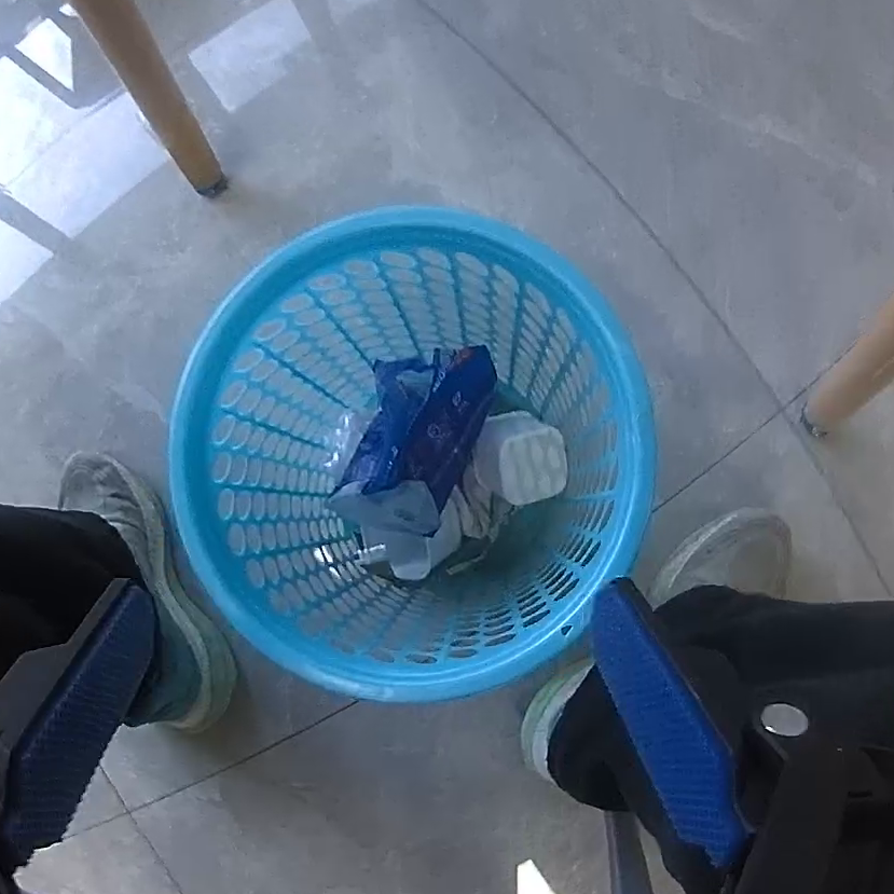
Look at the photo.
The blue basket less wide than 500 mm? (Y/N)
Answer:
Y.
